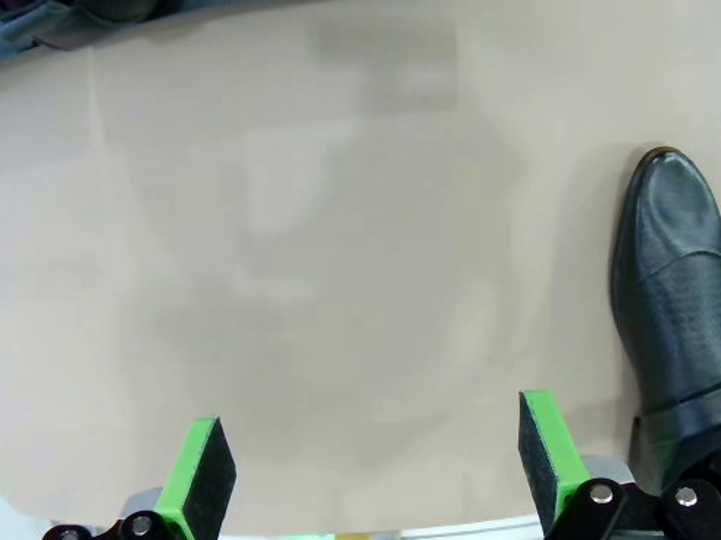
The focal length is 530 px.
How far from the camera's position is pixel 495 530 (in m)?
0.562

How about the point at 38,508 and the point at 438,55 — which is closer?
the point at 438,55

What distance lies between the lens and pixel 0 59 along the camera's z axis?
229 millimetres

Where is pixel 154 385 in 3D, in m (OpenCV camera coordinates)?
(-0.147, 0.083, 0.357)

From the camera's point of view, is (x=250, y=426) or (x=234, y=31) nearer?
(x=234, y=31)

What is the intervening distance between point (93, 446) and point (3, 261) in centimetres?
16.3

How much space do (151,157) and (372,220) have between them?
0.142 m

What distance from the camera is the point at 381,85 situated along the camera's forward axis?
291 millimetres

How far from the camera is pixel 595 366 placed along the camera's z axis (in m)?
0.342

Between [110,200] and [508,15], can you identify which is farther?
[110,200]

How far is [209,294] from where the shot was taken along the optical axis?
334mm

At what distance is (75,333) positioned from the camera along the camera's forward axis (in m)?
0.347

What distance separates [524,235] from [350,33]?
0.159 metres

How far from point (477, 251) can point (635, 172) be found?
4.34 inches

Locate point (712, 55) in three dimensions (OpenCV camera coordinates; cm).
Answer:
(22.9, -14.0, 27.3)

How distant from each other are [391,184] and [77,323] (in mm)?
241

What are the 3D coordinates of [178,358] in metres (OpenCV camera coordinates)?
(-0.125, 0.061, 0.349)

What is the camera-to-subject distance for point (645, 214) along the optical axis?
0.282 m

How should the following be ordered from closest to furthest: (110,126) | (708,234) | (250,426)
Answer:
(708,234), (110,126), (250,426)

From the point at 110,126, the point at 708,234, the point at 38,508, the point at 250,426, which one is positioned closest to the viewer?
the point at 708,234

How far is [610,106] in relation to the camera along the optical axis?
0.288 metres

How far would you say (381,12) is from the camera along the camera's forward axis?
0.277m

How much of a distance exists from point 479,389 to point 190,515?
0.913 ft
